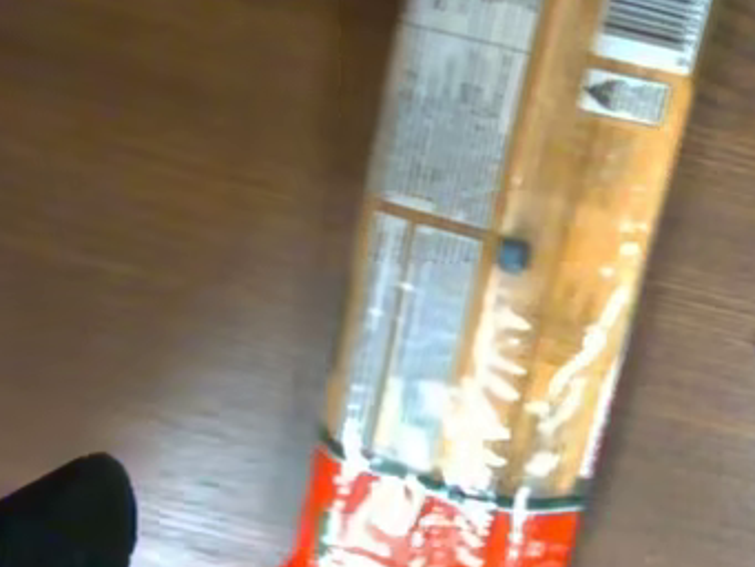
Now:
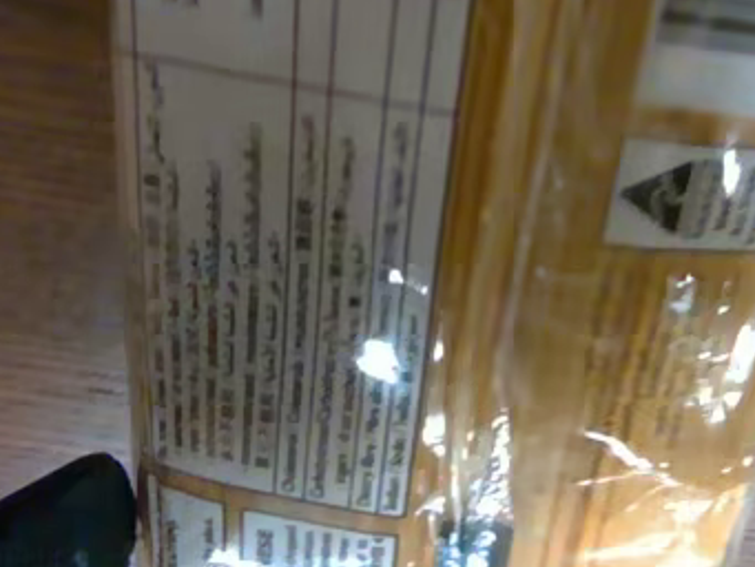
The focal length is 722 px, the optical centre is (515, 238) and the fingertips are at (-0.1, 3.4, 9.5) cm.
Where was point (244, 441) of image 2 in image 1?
[423, 189]
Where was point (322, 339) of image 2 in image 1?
[464, 144]
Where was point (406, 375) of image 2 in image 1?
[496, 161]
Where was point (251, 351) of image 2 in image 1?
[433, 147]
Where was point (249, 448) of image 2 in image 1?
[424, 192]
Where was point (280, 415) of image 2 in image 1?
[439, 177]
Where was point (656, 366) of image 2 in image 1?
[600, 168]
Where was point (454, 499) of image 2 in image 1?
[510, 222]
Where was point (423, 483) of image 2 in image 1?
[497, 213]
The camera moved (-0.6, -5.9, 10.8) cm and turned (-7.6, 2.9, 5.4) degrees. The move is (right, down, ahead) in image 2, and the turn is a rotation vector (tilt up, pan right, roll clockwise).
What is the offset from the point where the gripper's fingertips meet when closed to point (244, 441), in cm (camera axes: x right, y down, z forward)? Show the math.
Same point in image 1: (423, 189)
Lens distortion: small
With the camera's turn undone = (423, 189) rotated by (7.6, -2.9, -5.4) degrees = (375, 102)
Parallax in y = 102 - 441 = -339 px
Pixels from centre = 102 - 238 = -136 px
Depth = (focal length * move down - pixels from centre * move ahead) / parallax = (722 * (-5.9) - (-136) * 10.8) / (-339) = (-4259.8 - (-1468.8)) / (-339) = -2791 / (-339) = 8.2 cm
Right of the camera = (x - centre x) * depth / focal length = (244 - 515) * 8.2 / 722 = -3.1 cm
Down from the camera = (y - centre y) * depth / focal length = (441 - 238) * 8.2 / 722 = 2.3 cm
From the fingertips = (right, down, depth) - fingertips = (-3.1, 2.3, 8.2) - (-0.1, 3.4, 9.5) = (-3.0, -1.1, -1.3) cm
Between the fingers? maybe
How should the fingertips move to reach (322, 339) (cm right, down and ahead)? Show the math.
Same point in image 1: (464, 144)
Lens distortion: small
With the camera's turn undone = (464, 144) rotated by (7.6, -2.9, -5.4) degrees = (412, 51)
Parallax in y = 51 - 339 = -288 px
Pixels from centre = 51 - 238 = -187 px
Depth = (focal length * move down - pixels from centre * move ahead) / parallax = (722 * (-5.9) - (-187) * 10.8) / (-288) = (-4259.8 - (-2019.6)) / (-288) = -2240.2 / (-288) = 7.8 cm
Right of the camera = (x - centre x) * depth / focal length = (322 - 515) * 7.8 / 722 = -2.1 cm
Down from the camera = (y - centre y) * depth / focal length = (339 - 238) * 7.8 / 722 = 1.1 cm
From the fingertips = (right, down, depth) - fingertips = (-2.1, 1.1, 7.8) - (-0.1, 3.4, 9.5) = (-2.0, -2.3, -1.7) cm
Between the fingers? no
